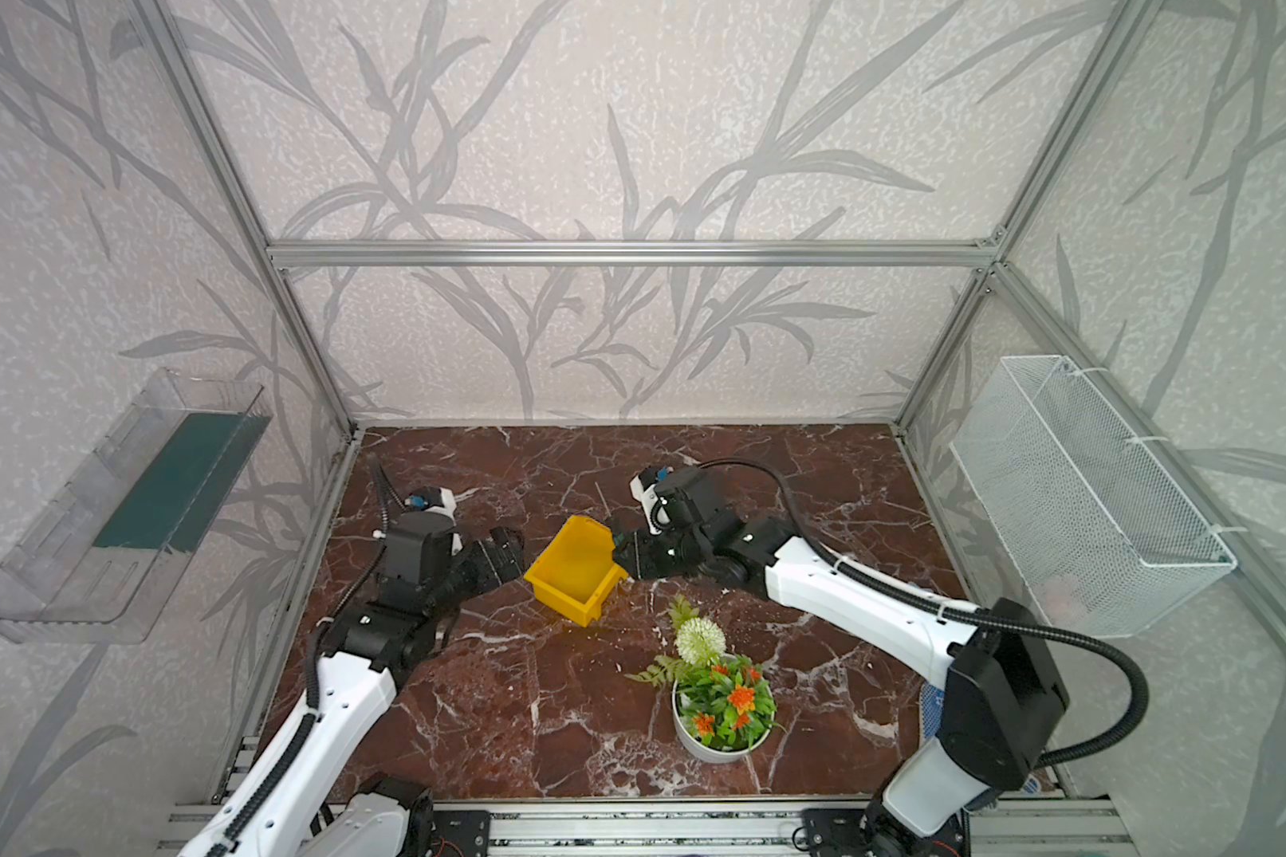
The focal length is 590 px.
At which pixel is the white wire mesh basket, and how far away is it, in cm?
(1103, 535), 64.5 cm
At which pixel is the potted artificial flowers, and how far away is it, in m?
(725, 701), 0.685 m
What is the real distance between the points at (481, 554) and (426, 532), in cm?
12.3
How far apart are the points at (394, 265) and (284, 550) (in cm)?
53.9
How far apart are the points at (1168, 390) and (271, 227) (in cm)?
126.8
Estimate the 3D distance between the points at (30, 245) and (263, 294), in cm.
40.6
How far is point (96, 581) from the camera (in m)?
0.63
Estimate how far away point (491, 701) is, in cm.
87.0
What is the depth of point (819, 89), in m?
0.81
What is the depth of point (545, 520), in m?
1.09
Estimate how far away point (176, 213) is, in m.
0.79
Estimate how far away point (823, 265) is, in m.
1.01
